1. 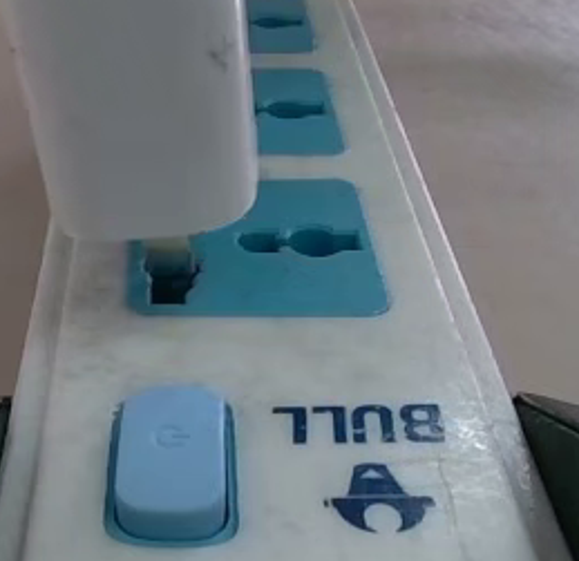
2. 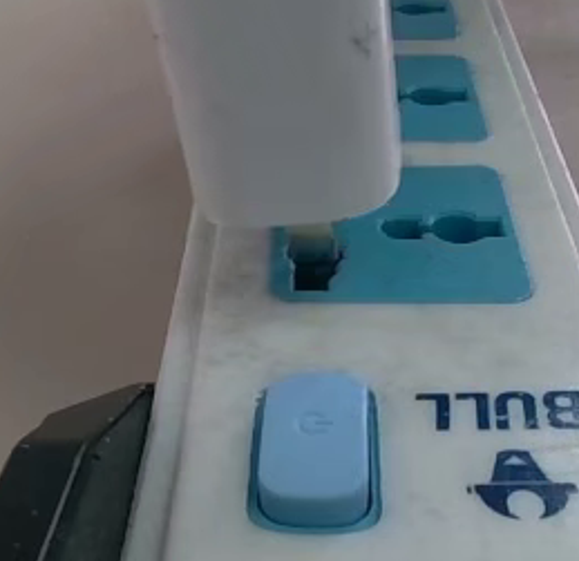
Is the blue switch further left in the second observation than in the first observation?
no
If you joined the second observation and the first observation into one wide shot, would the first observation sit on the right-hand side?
yes
